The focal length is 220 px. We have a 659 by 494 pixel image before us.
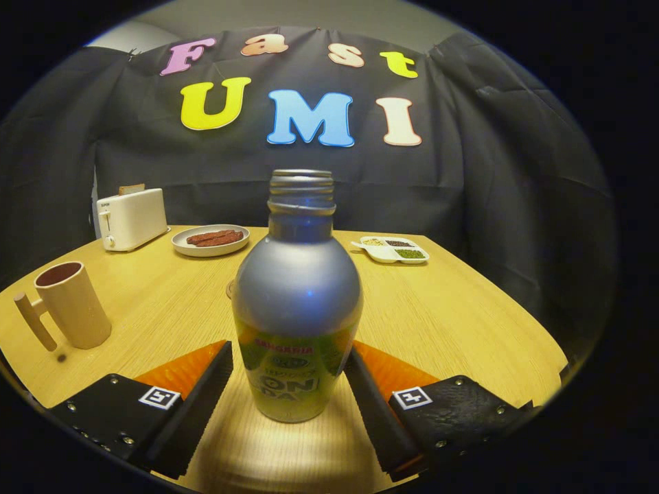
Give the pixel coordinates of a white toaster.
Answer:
[132, 218]

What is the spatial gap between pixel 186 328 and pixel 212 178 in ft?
2.48

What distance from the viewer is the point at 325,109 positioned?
696 mm

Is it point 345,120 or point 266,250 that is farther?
point 345,120

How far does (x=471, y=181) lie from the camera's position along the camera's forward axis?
24.74 inches

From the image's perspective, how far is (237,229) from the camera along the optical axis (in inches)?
22.05

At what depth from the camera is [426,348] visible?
0.21 metres

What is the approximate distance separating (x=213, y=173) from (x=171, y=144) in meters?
0.29

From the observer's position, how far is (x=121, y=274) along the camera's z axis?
315 millimetres

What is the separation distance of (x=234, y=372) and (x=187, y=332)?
0.287 ft

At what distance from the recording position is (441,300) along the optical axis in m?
0.32

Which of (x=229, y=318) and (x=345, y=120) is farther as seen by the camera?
(x=345, y=120)

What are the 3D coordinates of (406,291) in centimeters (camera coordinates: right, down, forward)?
(12.6, 8.0, 34.4)

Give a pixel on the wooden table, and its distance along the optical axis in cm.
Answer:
[451,315], 27.1 cm

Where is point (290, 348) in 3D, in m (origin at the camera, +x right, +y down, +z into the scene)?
(-0.015, 0.048, 0.082)

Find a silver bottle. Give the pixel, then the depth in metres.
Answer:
[296,296], 0.080 metres

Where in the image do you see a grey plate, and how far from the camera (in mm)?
(190, 249), 402 mm

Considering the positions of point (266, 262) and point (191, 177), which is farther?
point (191, 177)

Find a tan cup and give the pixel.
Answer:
[73,305]

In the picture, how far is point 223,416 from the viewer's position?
0.11m

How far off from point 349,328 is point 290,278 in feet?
0.12

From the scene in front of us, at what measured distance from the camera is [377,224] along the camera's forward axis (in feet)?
2.69
